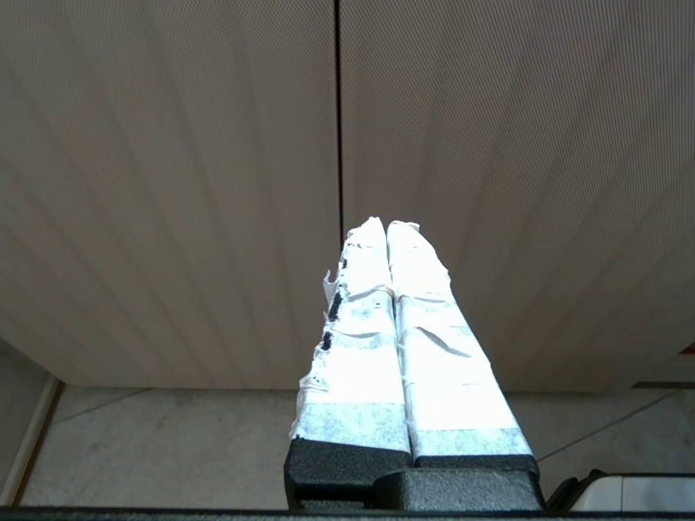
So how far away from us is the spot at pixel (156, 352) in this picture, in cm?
That's 59.8 cm.
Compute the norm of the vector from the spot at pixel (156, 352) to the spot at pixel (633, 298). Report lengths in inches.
It's about 21.8 in.
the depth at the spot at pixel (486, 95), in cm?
Roughly 27.8 cm from the viewpoint.
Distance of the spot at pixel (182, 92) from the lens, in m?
Depth: 0.279 m.
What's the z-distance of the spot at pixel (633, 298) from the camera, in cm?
It's about 47.5 cm away.
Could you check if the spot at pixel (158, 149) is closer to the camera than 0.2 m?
no
